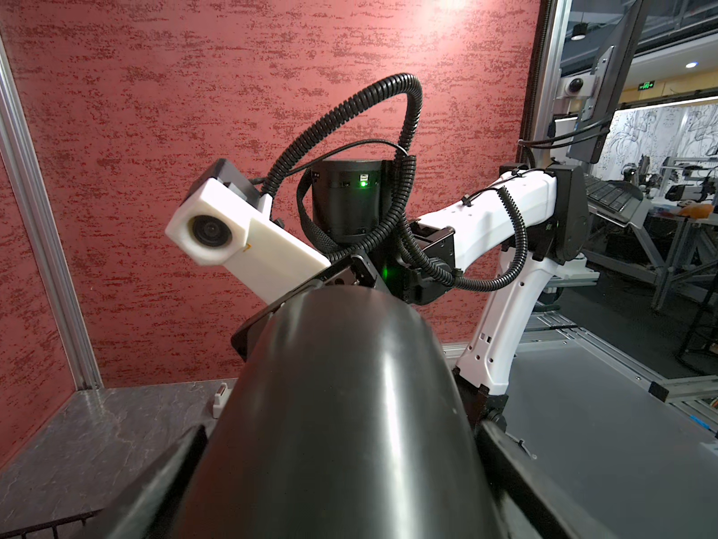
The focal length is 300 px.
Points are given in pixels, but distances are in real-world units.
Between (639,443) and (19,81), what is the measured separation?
124.4 centimetres

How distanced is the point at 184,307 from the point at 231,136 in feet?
1.23

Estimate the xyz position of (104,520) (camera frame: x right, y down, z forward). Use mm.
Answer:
(-52, 48, 58)

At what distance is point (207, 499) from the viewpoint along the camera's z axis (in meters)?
0.06

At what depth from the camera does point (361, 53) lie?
0.58 meters

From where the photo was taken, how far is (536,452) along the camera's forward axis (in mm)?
540

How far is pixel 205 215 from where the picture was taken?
0.483 feet

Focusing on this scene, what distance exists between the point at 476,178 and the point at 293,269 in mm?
639

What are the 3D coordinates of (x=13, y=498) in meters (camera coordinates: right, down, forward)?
(-0.516, 0.320, 0.420)

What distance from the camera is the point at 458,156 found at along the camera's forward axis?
0.69m

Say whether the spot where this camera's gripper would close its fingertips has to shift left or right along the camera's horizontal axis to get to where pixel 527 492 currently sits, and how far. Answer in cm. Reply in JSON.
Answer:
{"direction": "right", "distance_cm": 4.5}

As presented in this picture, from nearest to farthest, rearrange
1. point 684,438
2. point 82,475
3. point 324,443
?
point 324,443 → point 82,475 → point 684,438

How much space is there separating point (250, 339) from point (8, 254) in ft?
2.15

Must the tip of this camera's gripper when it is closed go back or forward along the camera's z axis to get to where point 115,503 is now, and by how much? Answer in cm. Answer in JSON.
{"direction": "back", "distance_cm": 3.3}

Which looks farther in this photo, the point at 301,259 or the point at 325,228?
the point at 325,228

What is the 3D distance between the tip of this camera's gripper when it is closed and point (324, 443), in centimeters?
3.8

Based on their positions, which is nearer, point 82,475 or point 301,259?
point 301,259

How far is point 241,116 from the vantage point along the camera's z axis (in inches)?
22.77

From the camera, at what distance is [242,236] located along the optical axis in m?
0.15

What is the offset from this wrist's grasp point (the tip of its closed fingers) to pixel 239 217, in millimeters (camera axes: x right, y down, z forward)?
(-56, -75, 56)

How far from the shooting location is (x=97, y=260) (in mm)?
607

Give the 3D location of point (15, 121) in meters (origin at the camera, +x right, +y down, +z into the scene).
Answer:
(-0.612, -0.245, 0.495)

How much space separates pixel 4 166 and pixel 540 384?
112.9 cm

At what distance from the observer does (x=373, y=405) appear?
6.9cm

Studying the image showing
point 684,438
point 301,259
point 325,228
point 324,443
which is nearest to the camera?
point 324,443

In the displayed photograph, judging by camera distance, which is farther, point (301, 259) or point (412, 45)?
point (412, 45)

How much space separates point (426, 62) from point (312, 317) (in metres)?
0.67
